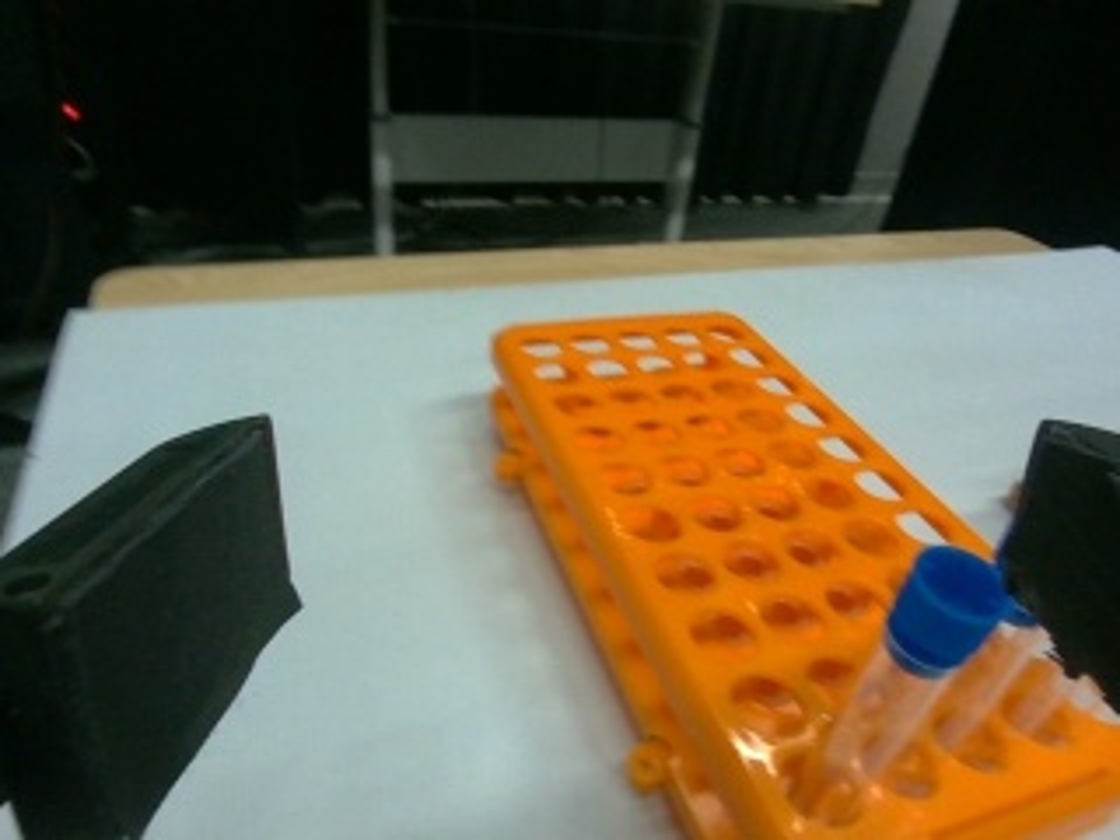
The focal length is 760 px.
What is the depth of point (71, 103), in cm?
170.6
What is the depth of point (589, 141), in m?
1.845
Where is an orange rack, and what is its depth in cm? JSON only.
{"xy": [736, 516], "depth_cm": 24.8}
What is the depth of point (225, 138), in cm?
162.0
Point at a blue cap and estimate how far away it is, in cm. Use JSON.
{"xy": [946, 614], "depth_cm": 12.0}
